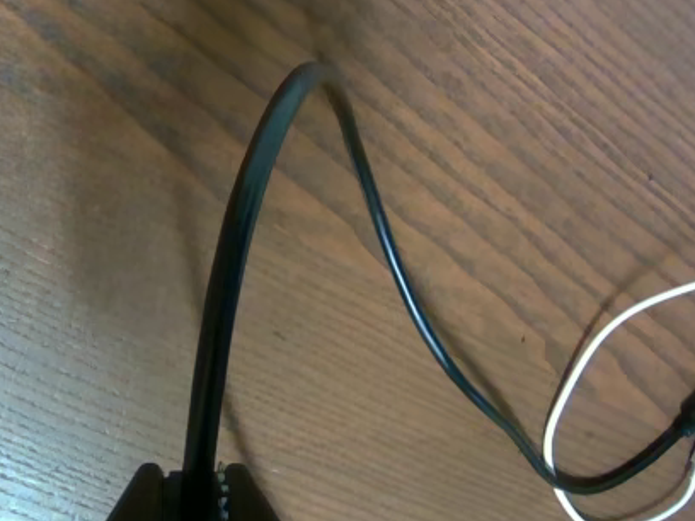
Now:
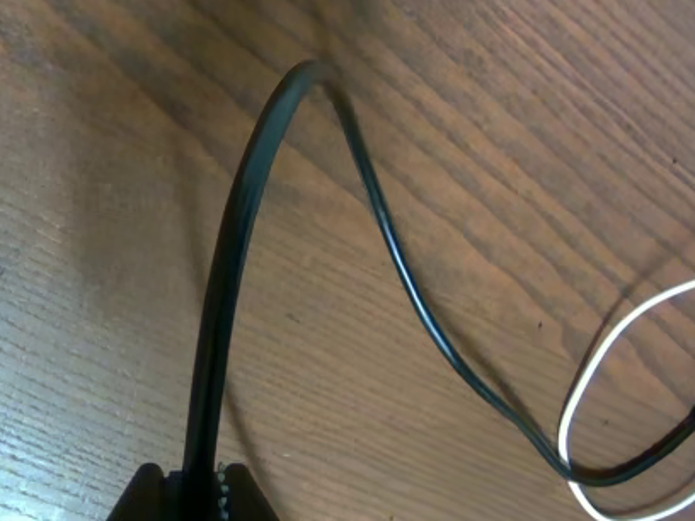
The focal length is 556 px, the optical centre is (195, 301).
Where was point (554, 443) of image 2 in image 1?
[540, 449]
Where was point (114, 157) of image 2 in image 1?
[102, 179]
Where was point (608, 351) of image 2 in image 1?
[590, 363]
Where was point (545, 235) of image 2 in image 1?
[526, 251]
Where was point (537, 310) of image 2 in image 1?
[520, 325]
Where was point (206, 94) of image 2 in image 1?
[192, 117]
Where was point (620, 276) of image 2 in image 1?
[600, 290]
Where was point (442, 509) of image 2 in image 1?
out of view
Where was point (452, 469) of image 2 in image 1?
[439, 482]
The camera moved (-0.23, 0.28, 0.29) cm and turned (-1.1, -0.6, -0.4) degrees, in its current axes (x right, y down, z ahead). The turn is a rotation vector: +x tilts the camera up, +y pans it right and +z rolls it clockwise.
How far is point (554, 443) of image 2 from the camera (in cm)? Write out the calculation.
Match in image 1: (540, 449)
Lens distortion: small
With the camera's turn undone = (540, 449) rotated by (1.1, 0.6, 0.4) degrees = (545, 441)
Disparity in x = 545 - 554 = -9 px, too small to triangulate
Depth by eye ~ 24.4 cm
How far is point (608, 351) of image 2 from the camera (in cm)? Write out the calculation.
Match in image 1: (590, 363)
Lens distortion: small
With the camera's turn undone = (590, 363) rotated by (1.1, 0.6, 0.4) degrees = (598, 355)
Disparity in x = 598 - 608 = -10 px
Pixels from centre = 598 - 195 = 403 px
Depth = (focal length * move right - pixels from centre * move ahead) / disparity = (556 * (-0.23) - 403 * 0.29) / (-10) = (-127.88 - 116.87) / (-10) = -244.75 / (-10) = 24.5 cm
